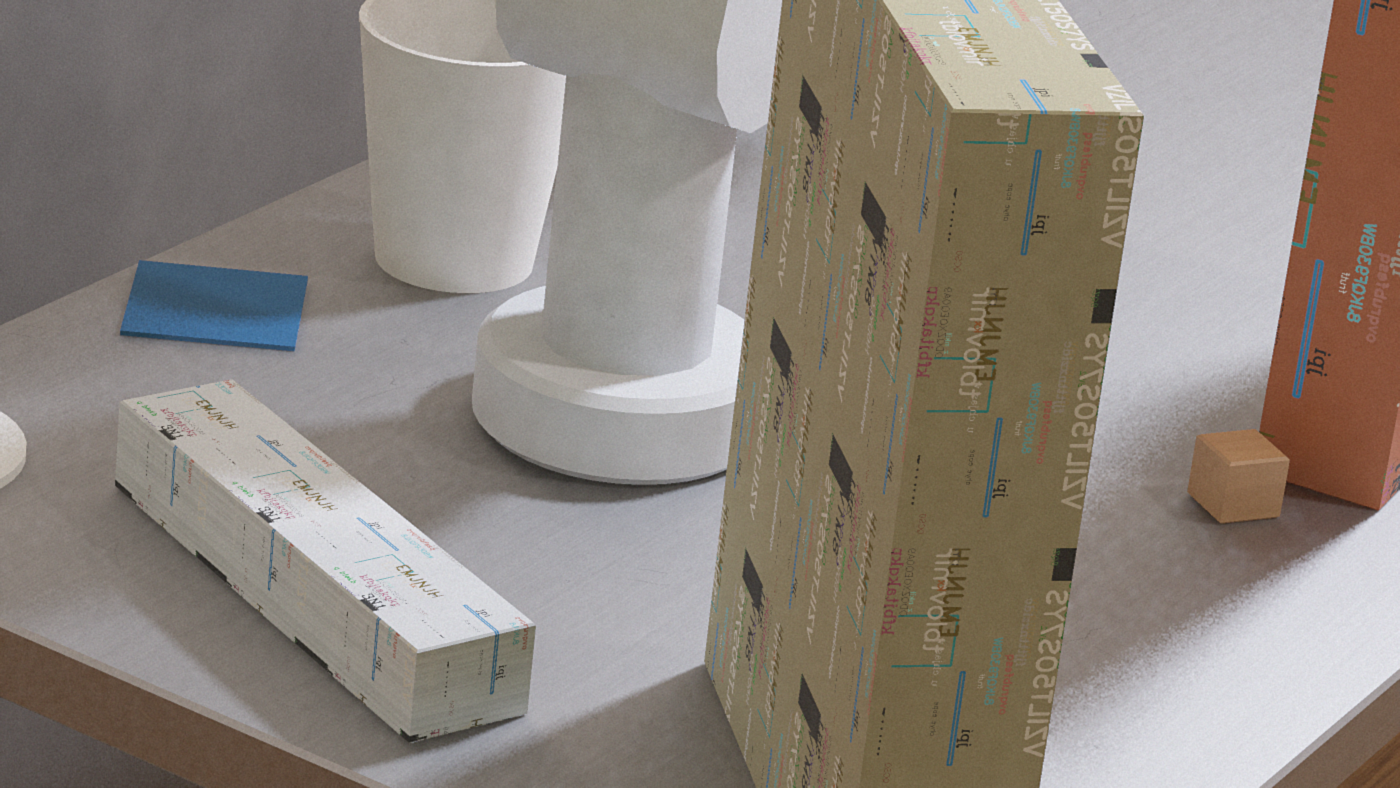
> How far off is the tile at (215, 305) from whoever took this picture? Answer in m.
1.78 meters
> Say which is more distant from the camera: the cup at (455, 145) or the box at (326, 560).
the cup
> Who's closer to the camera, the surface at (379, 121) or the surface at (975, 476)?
the surface at (975, 476)
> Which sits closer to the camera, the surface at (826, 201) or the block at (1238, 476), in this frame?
the surface at (826, 201)
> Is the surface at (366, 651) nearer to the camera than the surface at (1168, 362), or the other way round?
the surface at (366, 651)
